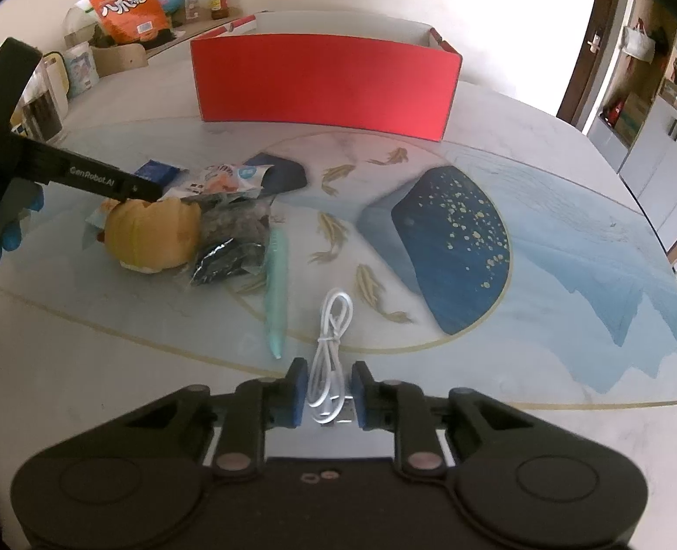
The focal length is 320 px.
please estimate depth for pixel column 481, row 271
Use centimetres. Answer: 22.3 centimetres.
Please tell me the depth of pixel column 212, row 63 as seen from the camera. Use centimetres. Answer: 27.4 centimetres.
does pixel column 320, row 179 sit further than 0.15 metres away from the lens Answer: Yes.
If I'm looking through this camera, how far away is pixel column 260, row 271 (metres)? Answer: 0.204 metres.
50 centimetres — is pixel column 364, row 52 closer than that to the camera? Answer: Yes.
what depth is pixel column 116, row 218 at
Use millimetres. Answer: 169 millimetres.
